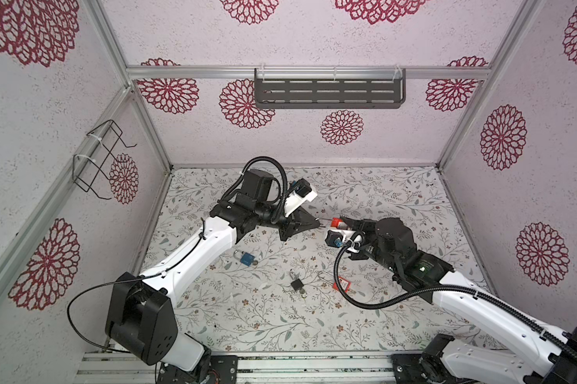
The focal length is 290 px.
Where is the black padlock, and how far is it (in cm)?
(297, 283), 90.7 cm
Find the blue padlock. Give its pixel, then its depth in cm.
(247, 259), 95.7 cm
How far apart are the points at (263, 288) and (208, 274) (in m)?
0.187
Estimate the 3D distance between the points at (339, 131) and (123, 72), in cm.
77.3
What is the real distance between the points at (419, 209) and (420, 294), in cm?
59.9
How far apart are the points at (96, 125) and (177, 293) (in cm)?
62.4
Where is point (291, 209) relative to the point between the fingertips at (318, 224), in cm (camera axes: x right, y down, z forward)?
-7.0, -4.2, -6.7
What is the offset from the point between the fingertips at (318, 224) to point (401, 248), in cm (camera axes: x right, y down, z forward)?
14.6, 2.8, -17.7
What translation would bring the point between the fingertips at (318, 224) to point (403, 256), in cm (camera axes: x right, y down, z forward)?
15.1, 4.6, -17.0
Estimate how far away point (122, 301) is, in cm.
43.5
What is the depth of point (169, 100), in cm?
103.5
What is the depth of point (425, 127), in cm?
114.4
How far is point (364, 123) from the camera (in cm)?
113.6
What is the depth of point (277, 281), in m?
0.917
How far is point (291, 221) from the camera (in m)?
0.659
